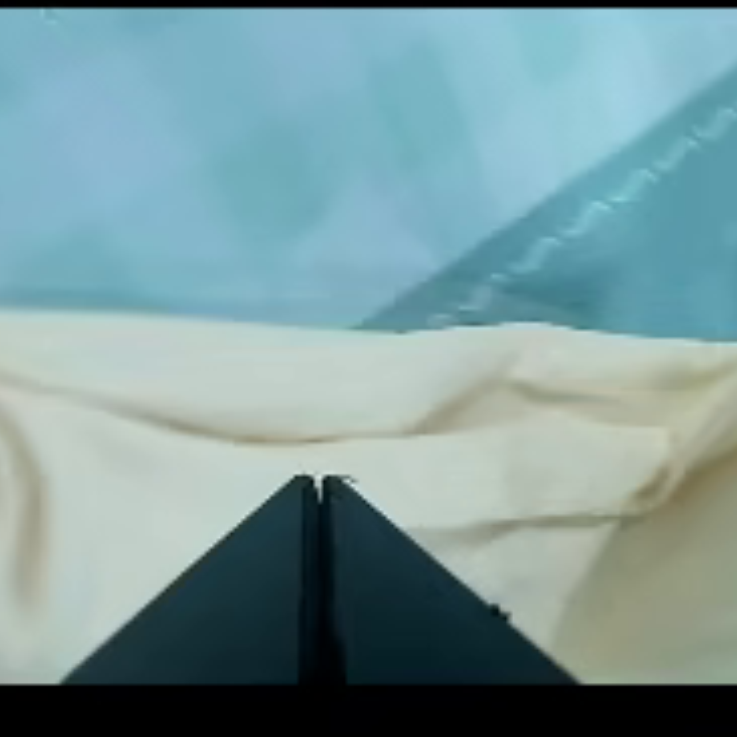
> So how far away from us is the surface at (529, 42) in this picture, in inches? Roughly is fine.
15 inches.
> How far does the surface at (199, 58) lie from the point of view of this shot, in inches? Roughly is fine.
12 inches.
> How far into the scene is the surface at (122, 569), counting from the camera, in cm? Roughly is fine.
32 centimetres.
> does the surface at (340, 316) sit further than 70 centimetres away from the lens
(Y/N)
N.
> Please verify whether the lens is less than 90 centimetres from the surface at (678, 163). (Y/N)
Y.
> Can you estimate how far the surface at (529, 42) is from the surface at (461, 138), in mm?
52 millimetres.
